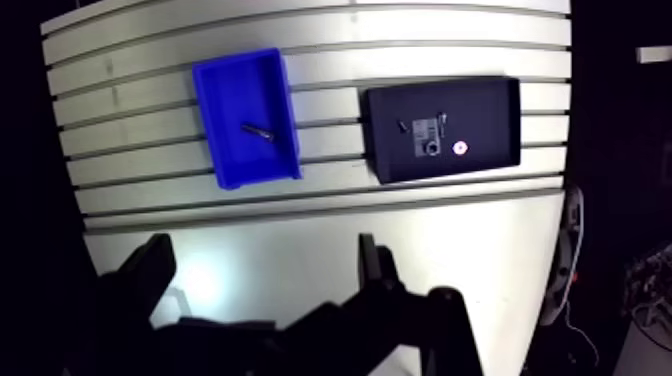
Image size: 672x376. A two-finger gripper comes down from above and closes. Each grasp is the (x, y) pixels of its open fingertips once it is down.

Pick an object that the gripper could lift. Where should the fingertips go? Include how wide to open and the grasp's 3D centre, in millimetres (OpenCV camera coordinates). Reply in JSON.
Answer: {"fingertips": [[196, 137], [237, 117]], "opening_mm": 60, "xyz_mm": [-143, -88, 456]}

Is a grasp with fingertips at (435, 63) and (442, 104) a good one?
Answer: Yes

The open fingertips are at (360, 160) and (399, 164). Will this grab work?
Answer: No

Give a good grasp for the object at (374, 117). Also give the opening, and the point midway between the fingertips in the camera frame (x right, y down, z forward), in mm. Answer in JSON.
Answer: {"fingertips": [[448, 162], [449, 183]], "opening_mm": 31, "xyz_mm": [164, -36, 523]}

